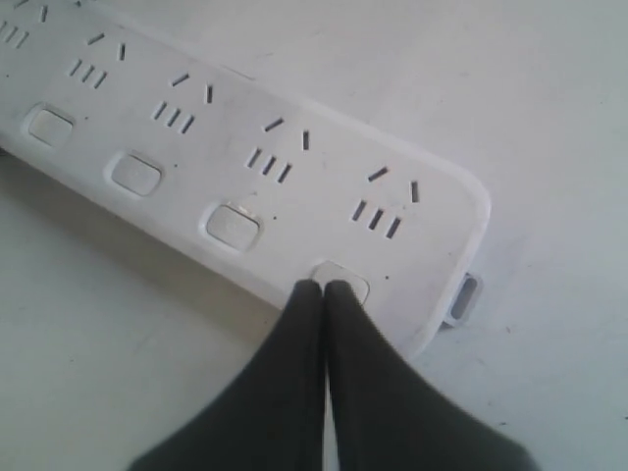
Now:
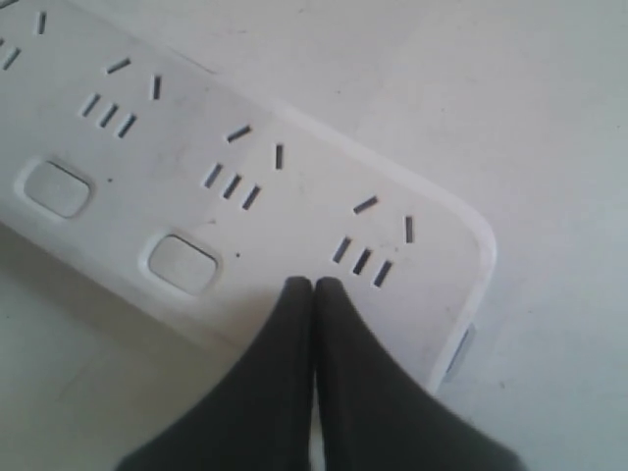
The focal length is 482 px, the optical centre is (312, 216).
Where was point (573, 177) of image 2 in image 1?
[573, 169]
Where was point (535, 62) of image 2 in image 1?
[532, 76]
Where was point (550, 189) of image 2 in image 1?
[552, 180]
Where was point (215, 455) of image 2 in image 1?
on the gripper
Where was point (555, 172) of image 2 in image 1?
[556, 165]
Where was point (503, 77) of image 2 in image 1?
[505, 89]
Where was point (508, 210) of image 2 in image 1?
[514, 198]
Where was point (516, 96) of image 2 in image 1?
[517, 104]
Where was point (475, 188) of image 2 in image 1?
[483, 181]
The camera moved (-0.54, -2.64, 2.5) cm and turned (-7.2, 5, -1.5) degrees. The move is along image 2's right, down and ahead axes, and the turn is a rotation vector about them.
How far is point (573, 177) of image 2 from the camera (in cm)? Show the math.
Match in image 1: (573, 169)
Lens distortion: small
Corrected for the turn = (573, 169) rotated by (7.2, -5, 1.5) degrees = (527, 116)
Parallax in y = 116 - 177 = -61 px
Pixels from centre = 116 - 216 = -100 px
Depth = (focal length * move down - pixels from centre * move ahead) / parallax = (482 * (-2.64) - (-100) * 2.5) / (-61) = (-1272.48 - (-250)) / (-61) = -1022.48 / (-61) = 16.8 cm
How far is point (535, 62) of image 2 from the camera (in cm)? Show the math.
Match in image 1: (532, 76)
Lens distortion: small
Corrected for the turn = (532, 76) rotated by (7.2, -5, 1.5) degrees = (496, 19)
Parallax in y = 19 - 62 = -43 px
Pixels from centre = 19 - 216 = -197 px
Depth = (focal length * move down - pixels from centre * move ahead) / parallax = (482 * (-2.64) - (-197) * 2.5) / (-43) = (-1272.48 - (-492.5)) / (-43) = -779.98 / (-43) = 18.1 cm
